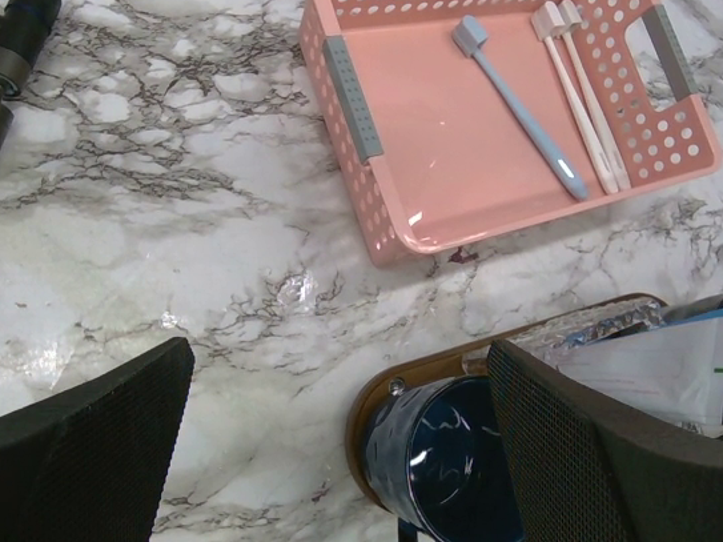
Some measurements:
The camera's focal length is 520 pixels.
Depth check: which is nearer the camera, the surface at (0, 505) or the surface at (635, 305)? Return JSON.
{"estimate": "surface at (0, 505)"}

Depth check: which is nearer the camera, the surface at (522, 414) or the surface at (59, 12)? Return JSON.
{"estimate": "surface at (522, 414)"}

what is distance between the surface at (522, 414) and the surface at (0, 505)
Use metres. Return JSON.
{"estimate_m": 0.099}

